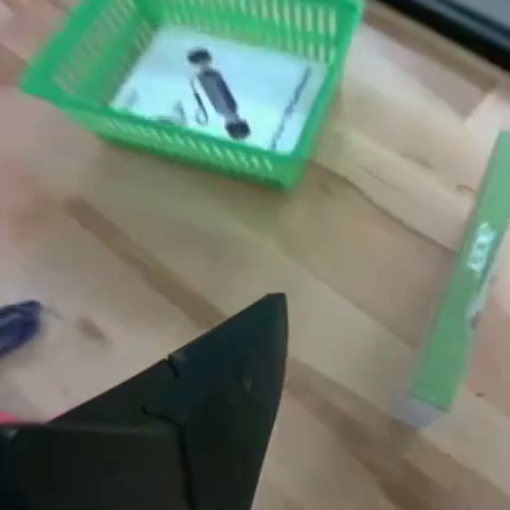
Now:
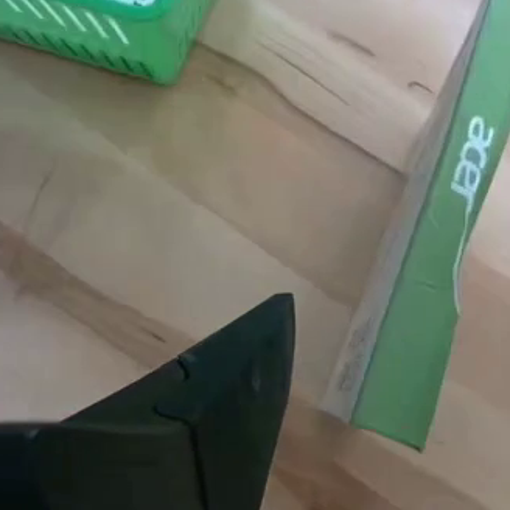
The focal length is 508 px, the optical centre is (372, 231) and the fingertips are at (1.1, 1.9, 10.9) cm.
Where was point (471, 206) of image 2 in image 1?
[479, 276]
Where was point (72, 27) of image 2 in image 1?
[239, 162]
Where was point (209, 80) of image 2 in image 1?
[317, 187]
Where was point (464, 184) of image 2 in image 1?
[476, 263]
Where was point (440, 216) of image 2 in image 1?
[460, 282]
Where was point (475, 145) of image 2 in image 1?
[482, 240]
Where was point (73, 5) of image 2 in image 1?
[245, 152]
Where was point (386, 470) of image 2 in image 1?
[437, 463]
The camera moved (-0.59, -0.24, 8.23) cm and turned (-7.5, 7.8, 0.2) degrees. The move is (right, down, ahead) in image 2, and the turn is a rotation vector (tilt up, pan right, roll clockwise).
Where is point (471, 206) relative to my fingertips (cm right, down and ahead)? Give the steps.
In image 1: (479, 276)
Lens distortion: small
Without the rotation = (479, 276) rotated by (7.5, -7.8, -0.2) degrees = (408, 209)
Disparity in x = 408 − 471 = -63 px
Pixels from centre = 408 − 372 = 36 px
Depth = (focal length × move right − pixels from centre × move ahead) ÷ disparity = (508 × (-0.59) − 36 × 8.23) ÷ (-63) = (-299.72 − 296.28) ÷ (-63) = -596 ÷ (-63) = 9.5 cm
Right of the camera = (x − centre x) × depth ÷ focal length = (471 − 372) × 9.5 ÷ 508 = 1.9 cm
Down from the camera = (y − centre y) × depth ÷ focal length = (206 − 231) × 9.5 ÷ 508 = -0.5 cm
From the fingertips = (right, down, depth) − fingertips = (1.9, -0.5, 9.5) − (1.1, 1.9, 10.9) = (0.8, -2.4, -1.4) cm
Between the fingers? no
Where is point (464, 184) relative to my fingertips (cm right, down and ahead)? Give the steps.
In image 1: (476, 263)
Lens distortion: small
Without the rotation = (476, 263) rotated by (7.5, -7.8, -0.2) degrees = (405, 196)
Disparity in x = 405 − 464 = -59 px
Pixels from centre = 405 − 372 = 33 px
Depth = (focal length × move right − pixels from centre × move ahead) ÷ disparity = (508 × (-0.59) − 33 × 8.23) ÷ (-59) = (-299.72 − 271.59) ÷ (-59) = -571.31 ÷ (-59) = 9.7 cm
Right of the camera = (x − centre x) × depth ÷ focal length = (464 − 372) × 9.7 ÷ 508 = 1.8 cm
Down from the camera = (y − centre y) × depth ÷ focal length = (184 − 231) × 9.7 ÷ 508 = -0.9 cm
From the fingertips = (right, down, depth) − fingertips = (1.8, -0.9, 9.7) − (1.1, 1.9, 10.9) = (0.7, -2.8, -1.2) cm
Between the fingers? no
